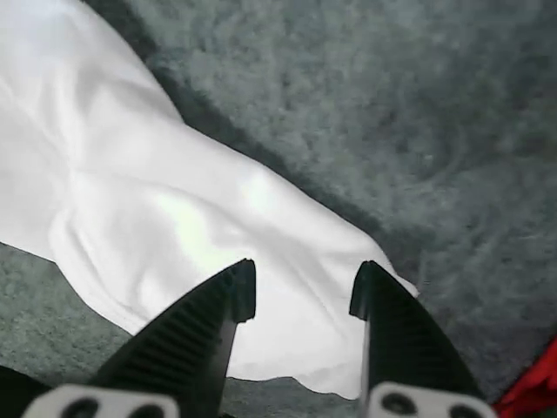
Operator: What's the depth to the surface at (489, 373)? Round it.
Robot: Roughly 0.24 m.
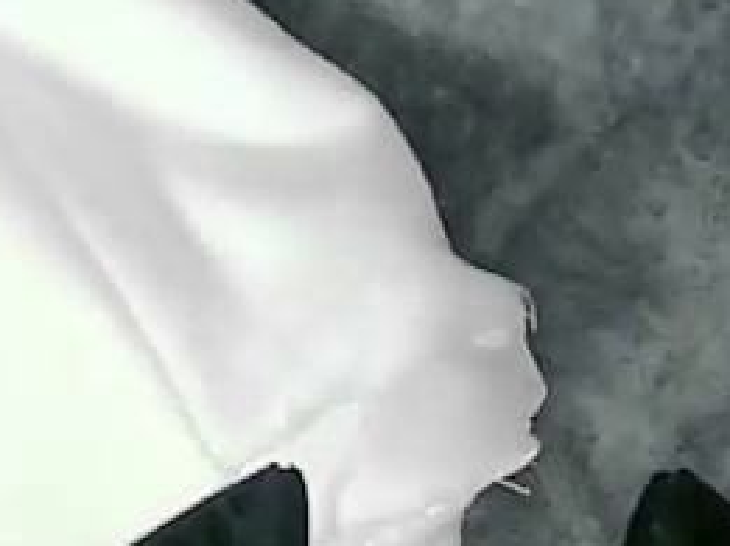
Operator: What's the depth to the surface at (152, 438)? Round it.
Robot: Roughly 0.19 m.
